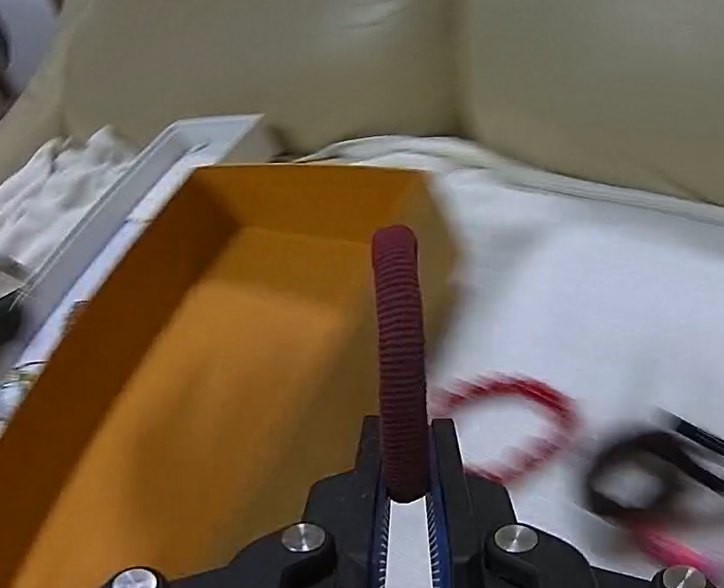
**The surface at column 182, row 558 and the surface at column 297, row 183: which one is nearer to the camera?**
The surface at column 182, row 558 is nearer the lens.

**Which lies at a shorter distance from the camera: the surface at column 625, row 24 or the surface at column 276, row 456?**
The nearer one is the surface at column 276, row 456.

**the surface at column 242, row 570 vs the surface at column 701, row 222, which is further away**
My answer is the surface at column 701, row 222.

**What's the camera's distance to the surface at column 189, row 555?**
I'd estimate 242 millimeters.

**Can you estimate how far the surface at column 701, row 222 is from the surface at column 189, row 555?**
Somewhere around 336 millimeters.

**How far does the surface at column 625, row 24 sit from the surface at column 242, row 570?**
They're about 327 millimeters apart.

